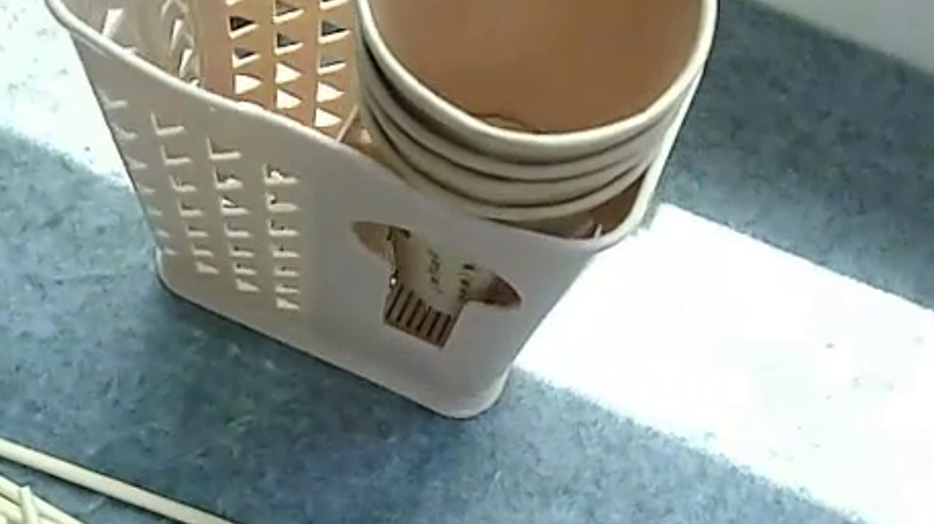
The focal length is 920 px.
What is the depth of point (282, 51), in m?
0.30
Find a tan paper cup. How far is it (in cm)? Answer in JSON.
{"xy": [555, 19], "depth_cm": 23.4}
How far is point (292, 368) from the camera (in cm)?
35.3
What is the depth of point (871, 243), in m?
0.40
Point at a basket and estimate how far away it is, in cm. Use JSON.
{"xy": [206, 9], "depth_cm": 28.5}
